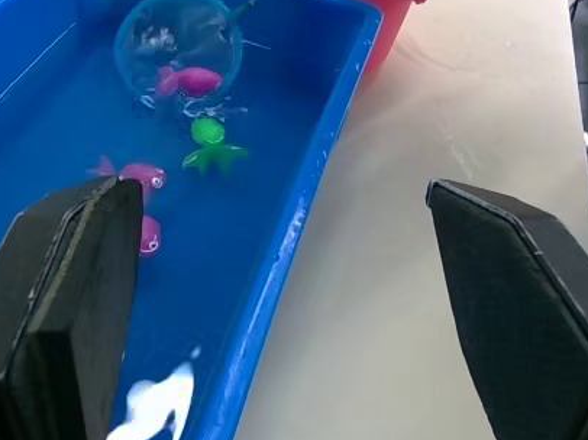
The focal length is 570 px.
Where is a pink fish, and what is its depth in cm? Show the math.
Location: (194, 81)
Edges: (158, 81), (220, 81)
Size in pixels = 220 - 158 = 62 px
Real size ≈ 3.7 cm
Depth = focal length * real size / size in pixels = 570 * 3.7 / 62 = 34.0 cm
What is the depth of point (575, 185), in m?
0.392
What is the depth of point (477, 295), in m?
0.081
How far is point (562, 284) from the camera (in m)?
0.063
